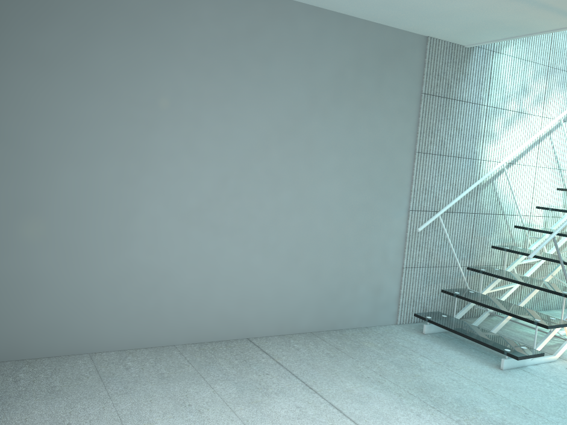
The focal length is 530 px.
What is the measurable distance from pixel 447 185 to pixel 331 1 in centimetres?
159

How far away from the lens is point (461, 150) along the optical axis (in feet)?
12.7

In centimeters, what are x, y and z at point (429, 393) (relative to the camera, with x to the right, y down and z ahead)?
(72, 89, 264)

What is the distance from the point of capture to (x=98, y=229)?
8.87 ft

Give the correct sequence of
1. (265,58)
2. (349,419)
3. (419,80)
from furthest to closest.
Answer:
1. (419,80)
2. (265,58)
3. (349,419)

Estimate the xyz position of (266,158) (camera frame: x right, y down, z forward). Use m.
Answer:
(-0.10, -0.32, 3.11)

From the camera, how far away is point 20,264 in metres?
2.56

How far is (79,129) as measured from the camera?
2600 mm

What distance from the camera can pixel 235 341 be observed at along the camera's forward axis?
314 centimetres

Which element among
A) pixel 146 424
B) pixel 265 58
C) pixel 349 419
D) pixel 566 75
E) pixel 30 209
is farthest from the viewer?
pixel 566 75

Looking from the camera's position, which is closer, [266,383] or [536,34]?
[266,383]

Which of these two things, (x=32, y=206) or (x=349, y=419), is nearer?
(x=349, y=419)

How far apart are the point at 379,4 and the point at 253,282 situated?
5.77 ft

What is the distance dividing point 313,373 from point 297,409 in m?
0.42

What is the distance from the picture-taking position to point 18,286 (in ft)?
8.42

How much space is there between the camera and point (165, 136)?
9.20ft

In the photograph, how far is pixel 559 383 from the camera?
2.92 metres

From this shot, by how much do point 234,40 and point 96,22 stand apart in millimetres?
725

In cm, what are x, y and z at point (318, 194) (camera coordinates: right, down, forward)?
(22, -11, 331)

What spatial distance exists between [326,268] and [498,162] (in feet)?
5.58

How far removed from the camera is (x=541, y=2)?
2686 mm

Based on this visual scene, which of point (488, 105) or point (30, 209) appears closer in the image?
point (30, 209)

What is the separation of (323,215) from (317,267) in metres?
0.33
